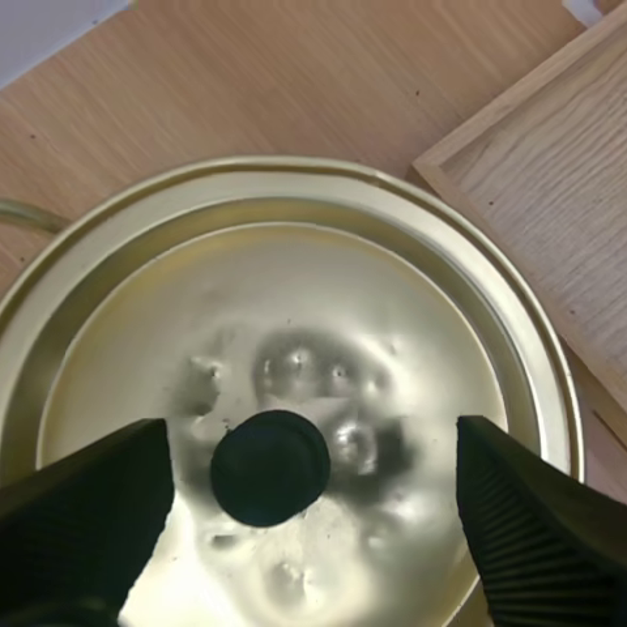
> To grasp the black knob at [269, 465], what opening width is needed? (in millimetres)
~30mm.
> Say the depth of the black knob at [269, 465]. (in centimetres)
~11.3cm.
